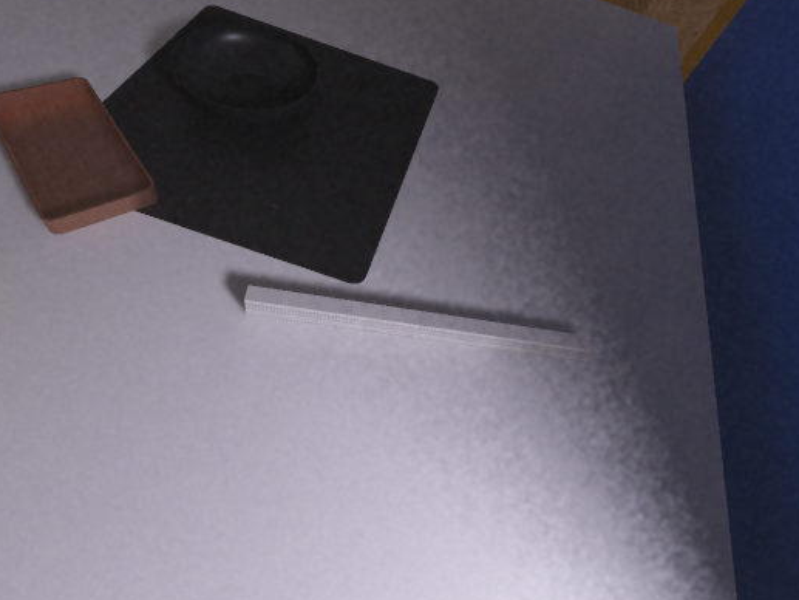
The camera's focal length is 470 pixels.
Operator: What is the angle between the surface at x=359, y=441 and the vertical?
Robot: 90 degrees.
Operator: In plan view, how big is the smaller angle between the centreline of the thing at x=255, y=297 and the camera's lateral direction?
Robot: 3 degrees.
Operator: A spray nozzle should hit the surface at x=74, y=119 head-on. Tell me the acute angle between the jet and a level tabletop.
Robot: 90 degrees.
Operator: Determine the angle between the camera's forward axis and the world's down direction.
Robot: 34 degrees.
